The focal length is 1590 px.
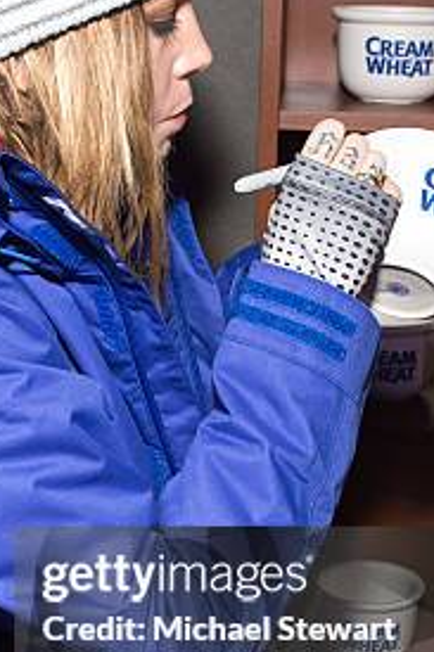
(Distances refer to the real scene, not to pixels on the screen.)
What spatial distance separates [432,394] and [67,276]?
0.71 m

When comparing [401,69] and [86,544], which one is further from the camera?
[401,69]

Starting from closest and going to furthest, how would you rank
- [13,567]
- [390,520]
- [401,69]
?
[13,567]
[401,69]
[390,520]

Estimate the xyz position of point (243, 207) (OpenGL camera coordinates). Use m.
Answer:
(0.03, 0.15, -1.97)

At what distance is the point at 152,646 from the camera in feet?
3.70

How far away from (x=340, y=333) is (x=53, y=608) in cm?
29

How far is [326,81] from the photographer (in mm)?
1882

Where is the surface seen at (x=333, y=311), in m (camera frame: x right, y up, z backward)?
(0.09, 0.01, -1.19)

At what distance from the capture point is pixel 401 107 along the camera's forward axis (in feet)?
5.57

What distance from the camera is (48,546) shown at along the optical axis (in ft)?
3.58

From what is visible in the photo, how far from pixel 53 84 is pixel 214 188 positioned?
801mm

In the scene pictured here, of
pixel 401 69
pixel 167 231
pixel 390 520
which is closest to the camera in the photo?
pixel 167 231

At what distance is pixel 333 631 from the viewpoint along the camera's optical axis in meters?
1.89

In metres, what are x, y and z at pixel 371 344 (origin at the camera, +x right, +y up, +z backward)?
(0.12, -0.01, -1.22)

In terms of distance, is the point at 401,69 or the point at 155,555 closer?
the point at 155,555

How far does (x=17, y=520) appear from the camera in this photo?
1067 millimetres

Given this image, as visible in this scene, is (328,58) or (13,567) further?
(328,58)

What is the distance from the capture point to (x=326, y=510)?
3.82 ft

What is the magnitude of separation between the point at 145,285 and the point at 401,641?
827 mm

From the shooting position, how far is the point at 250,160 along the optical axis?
196 centimetres

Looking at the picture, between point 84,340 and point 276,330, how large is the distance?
0.47ft

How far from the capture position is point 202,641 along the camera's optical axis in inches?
44.8

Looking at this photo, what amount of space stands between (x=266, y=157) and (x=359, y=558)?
2.04ft
